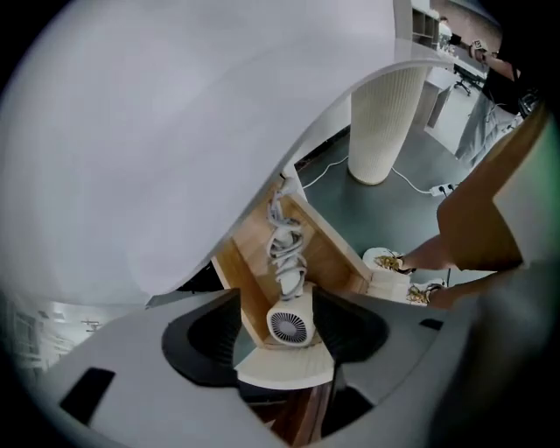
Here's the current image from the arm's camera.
Q1. Let me know whether the spot at pixel (325, 143) is farther from the camera than 40 centimeters.
A1. Yes.

Q2. Let me know whether the spot at pixel (360, 201) is farther from the camera than 200 centimeters.
A2. No.

Q3. Let me know whether the spot at pixel (381, 236) is farther from the camera than 37 centimeters.
A3. Yes.

